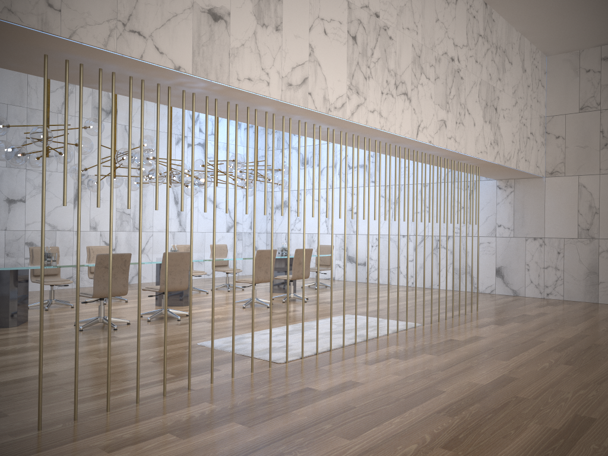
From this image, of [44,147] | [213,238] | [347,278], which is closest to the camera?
[44,147]

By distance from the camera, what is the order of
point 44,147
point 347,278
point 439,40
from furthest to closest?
1. point 347,278
2. point 439,40
3. point 44,147

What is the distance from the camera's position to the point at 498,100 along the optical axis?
8831 mm

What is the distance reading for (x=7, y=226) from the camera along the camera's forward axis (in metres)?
10.4

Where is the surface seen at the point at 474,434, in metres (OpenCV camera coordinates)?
(1.12, 1.36, 3.46)

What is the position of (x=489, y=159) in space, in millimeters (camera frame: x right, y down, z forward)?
(3013, -1114, 8550)

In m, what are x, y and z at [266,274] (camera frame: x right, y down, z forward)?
(-0.65, 0.81, 9.11)

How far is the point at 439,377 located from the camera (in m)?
4.82

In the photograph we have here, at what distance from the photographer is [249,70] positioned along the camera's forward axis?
14.6ft

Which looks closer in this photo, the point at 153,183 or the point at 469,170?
the point at 153,183

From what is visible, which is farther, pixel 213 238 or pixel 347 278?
pixel 347 278

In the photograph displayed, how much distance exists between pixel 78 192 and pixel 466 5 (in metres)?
6.56

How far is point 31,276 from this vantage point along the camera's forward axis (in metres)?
8.69

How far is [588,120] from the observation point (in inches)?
408

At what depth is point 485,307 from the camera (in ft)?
31.0

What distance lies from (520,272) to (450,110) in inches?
204

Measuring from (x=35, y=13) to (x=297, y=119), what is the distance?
2891 millimetres

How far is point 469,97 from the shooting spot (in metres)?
7.94

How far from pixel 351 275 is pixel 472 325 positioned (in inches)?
258

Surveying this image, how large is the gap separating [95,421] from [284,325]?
12.8 ft

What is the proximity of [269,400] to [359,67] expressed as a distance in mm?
3587

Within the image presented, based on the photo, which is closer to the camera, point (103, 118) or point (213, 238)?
point (213, 238)

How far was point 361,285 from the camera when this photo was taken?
13.0 meters
